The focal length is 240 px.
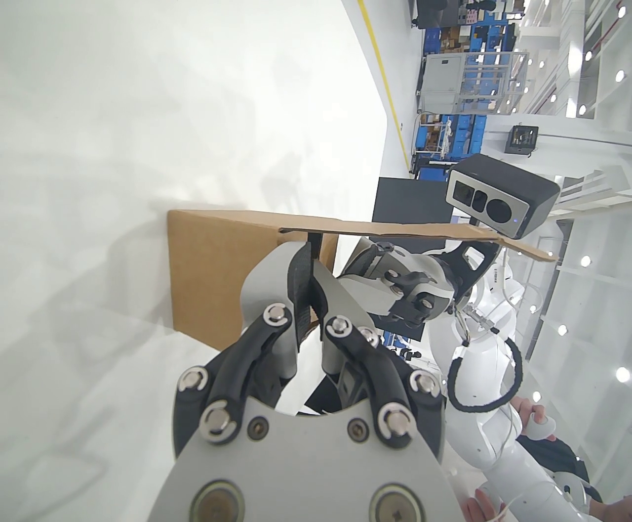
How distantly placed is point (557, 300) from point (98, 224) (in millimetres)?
7880

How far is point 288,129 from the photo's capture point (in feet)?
0.75

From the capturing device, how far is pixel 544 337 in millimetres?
5200

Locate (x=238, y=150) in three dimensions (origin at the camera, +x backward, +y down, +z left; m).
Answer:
(-0.178, -0.087, 0.054)

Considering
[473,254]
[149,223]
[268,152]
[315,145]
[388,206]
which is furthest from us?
[388,206]

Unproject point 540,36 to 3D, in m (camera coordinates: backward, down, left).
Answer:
(-4.484, -5.145, -5.260)

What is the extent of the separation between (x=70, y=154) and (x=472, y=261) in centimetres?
30.1

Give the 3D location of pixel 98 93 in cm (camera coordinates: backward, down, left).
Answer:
(-9.7, -7.7, 9.5)

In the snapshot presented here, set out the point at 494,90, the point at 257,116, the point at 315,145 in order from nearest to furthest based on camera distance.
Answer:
the point at 257,116 → the point at 315,145 → the point at 494,90

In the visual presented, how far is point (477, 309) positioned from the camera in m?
0.24

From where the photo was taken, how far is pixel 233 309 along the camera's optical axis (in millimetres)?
135

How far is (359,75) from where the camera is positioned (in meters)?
0.35

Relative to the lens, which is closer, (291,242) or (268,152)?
(291,242)

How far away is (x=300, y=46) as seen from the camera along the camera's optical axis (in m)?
0.21

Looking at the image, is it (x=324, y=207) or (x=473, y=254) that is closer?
(x=473, y=254)

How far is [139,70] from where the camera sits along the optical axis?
10.9 centimetres

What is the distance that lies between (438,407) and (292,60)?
0.28 m

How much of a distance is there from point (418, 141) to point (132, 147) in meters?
7.26

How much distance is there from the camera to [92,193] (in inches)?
4.10

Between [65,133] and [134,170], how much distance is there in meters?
0.03

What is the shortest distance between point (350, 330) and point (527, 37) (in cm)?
853.9

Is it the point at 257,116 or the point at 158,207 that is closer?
the point at 158,207

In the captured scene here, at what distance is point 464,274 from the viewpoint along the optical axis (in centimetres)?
22.2
